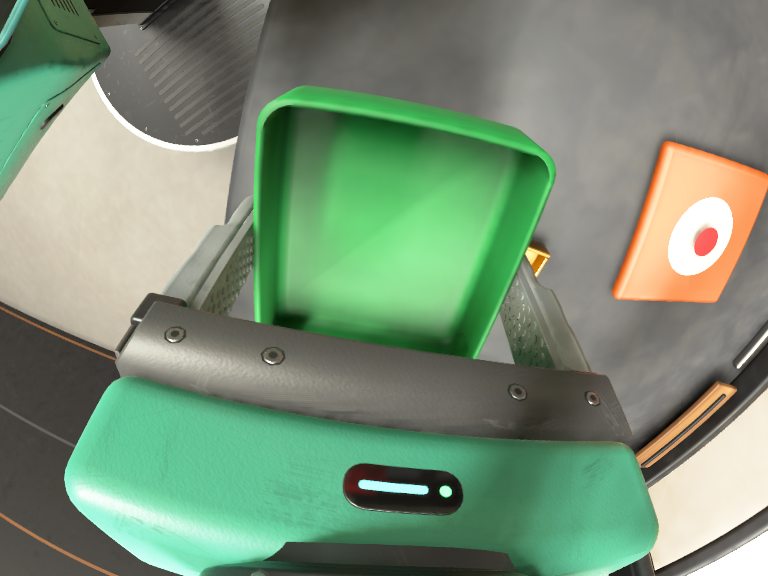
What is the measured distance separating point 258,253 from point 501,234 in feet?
0.323

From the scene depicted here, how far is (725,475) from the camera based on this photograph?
3.901 feet

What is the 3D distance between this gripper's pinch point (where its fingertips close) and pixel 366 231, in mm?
10

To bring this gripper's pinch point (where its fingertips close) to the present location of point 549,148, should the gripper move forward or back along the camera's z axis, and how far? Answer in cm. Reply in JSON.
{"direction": "forward", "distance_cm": 4.9}

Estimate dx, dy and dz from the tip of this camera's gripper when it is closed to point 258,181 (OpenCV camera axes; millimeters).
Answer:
(-43, -15, -41)

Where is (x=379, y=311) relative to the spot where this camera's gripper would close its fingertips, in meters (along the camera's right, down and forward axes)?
(-0.003, 0.032, 0.032)

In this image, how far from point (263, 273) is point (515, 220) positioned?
0.102 meters

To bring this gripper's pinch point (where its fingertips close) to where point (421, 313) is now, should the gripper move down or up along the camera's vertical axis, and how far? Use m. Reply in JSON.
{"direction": "down", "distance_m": 0.033}

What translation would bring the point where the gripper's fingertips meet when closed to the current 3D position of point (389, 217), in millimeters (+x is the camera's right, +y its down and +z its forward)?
(2, -9, 0)

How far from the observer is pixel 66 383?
1306mm

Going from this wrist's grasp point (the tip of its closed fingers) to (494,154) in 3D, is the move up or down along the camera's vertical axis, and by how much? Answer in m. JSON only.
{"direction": "up", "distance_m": 0.033}

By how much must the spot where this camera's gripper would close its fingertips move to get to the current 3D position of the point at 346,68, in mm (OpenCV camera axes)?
(-21, -100, 27)

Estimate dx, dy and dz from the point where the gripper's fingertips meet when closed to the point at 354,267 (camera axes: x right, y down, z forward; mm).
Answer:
(-14, 11, 16)

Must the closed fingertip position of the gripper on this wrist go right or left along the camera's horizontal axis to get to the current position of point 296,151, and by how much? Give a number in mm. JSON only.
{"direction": "left", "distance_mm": 36}

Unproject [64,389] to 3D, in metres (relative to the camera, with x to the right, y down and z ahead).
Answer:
(-1.425, 0.453, 1.281)

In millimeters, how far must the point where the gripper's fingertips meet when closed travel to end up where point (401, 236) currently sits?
9

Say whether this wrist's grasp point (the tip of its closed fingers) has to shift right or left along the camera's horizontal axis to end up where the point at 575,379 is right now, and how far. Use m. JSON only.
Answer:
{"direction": "right", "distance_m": 0.045}

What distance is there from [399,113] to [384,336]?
4.74 inches

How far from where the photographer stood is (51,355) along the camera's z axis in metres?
1.360

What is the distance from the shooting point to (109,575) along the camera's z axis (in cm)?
83.8
